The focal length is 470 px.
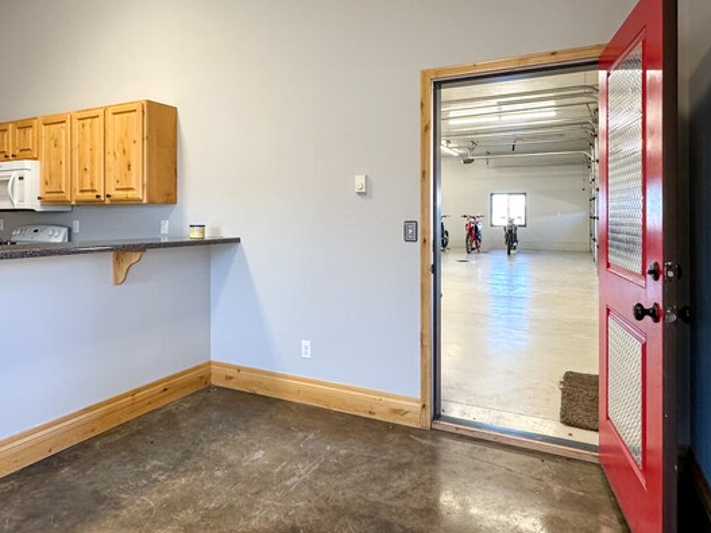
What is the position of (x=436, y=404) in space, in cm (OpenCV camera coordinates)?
(49, 83, 291)

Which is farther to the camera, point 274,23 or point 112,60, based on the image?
point 112,60

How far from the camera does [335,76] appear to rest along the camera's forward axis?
2995 millimetres

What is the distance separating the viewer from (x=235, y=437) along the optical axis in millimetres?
2689

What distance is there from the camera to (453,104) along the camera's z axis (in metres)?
7.29

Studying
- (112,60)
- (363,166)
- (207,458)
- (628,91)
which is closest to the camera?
(628,91)

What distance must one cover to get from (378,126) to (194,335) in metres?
1.97

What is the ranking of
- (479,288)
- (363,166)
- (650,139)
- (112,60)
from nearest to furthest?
(650,139), (363,166), (112,60), (479,288)

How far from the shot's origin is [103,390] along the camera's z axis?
8.98ft

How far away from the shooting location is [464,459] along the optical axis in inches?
98.9

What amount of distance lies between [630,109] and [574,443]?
1755 mm

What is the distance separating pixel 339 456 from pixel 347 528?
59 centimetres

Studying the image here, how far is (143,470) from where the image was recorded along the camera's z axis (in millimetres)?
2314

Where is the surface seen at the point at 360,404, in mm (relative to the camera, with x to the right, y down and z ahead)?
(29, 877, 3039)

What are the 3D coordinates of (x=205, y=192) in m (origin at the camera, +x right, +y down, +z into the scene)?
(-1.14, -0.56, 3.52)

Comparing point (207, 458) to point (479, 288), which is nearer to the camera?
point (207, 458)

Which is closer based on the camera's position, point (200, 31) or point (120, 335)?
point (120, 335)

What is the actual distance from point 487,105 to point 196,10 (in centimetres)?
527

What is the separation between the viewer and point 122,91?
382 centimetres

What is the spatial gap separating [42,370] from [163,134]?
6.26 feet

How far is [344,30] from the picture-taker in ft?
9.70

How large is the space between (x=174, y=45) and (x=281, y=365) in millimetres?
2569

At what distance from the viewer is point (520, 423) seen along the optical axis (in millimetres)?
2914
